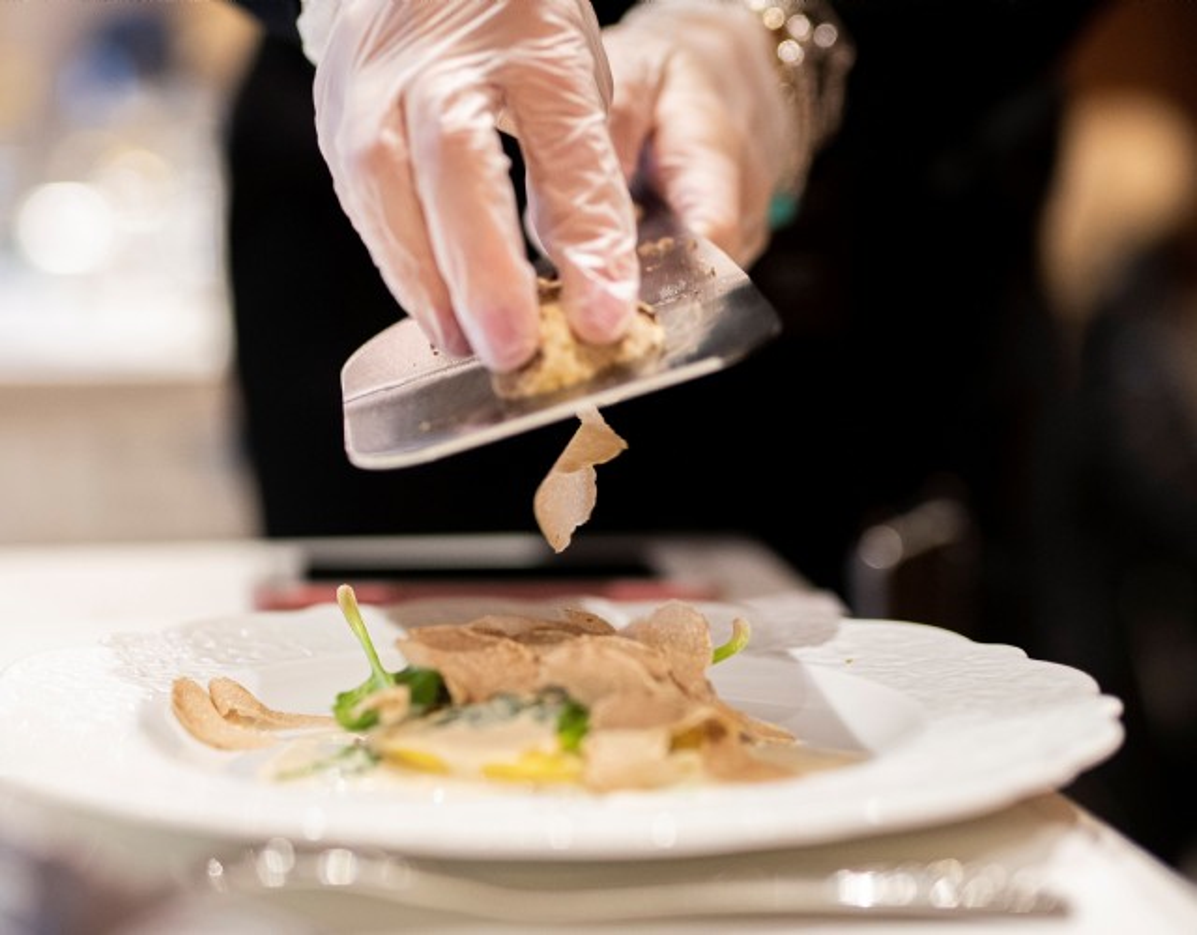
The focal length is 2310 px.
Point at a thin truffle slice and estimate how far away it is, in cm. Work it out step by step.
Location: (575, 479)
Opposite edges: (547, 541), (601, 416)
Apparent span = √((601 − 547)² + (541 − 416)²) = 136 px
Real span ≈ 3.4 cm
Depth = focal length × real span / apparent span = 2310 × 3.4 / 136 = 57.8 cm
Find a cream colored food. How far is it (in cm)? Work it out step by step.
Location: (576, 352)
Opposite edges: (492, 374), (661, 326)
Apparent span = √((661 − 492)² + (374 − 326)²) = 176 px
Real span ≈ 4.1 cm
Depth = focal length × real span / apparent span = 2310 × 4.1 / 176 = 53.8 cm
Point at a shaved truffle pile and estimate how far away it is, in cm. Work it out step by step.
Location: (610, 685)
Opposite edges: (416, 629), (793, 741)
Apparent span = √((793 − 416)² + (741 − 629)²) = 393 px
Real span ≈ 8.5 cm
Depth = focal length × real span / apparent span = 2310 × 8.5 / 393 = 50.0 cm
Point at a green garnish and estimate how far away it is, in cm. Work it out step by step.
Location: (380, 676)
Opposite edges: (337, 589), (418, 713)
Apparent span = √((418 − 337)² + (713 − 589)²) = 148 px
Real span ≈ 3.3 cm
Depth = focal length × real span / apparent span = 2310 × 3.3 / 148 = 51.5 cm
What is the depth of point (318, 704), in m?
0.568
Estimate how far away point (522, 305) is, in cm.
53.5
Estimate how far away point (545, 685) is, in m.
0.507
